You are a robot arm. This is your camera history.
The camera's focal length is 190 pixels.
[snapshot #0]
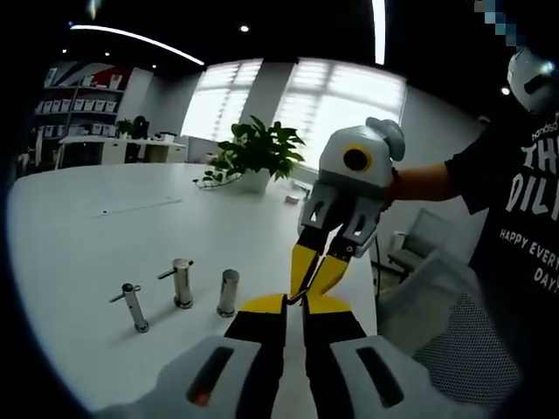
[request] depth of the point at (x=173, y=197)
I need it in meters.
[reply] Roughly 0.50 meters
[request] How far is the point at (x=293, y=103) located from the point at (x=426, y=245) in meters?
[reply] Roughly 2.73 meters
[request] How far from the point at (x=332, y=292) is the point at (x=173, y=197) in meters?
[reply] Roughly 0.52 meters
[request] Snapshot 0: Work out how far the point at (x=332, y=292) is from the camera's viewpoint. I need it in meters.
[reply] Roughly 0.32 meters
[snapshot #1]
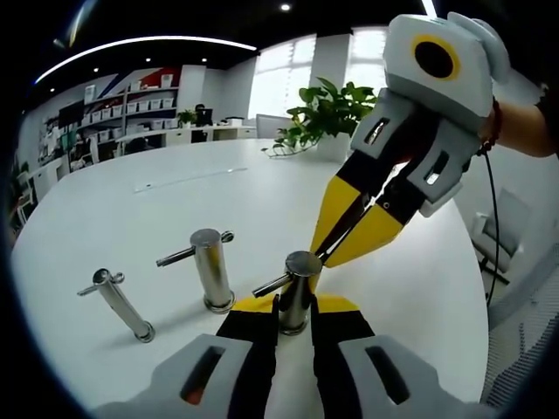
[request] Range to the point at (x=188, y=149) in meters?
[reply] Roughly 0.68 meters
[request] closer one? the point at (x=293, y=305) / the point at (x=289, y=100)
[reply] The point at (x=293, y=305)
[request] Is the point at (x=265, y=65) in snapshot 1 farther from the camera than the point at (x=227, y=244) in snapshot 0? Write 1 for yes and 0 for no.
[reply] 1
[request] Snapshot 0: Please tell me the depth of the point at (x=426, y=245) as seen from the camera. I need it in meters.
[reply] Roughly 1.71 meters
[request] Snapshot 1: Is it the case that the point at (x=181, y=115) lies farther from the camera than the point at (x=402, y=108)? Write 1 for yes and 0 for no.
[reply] 1
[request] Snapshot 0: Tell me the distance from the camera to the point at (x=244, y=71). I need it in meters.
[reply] Roughly 2.88 meters
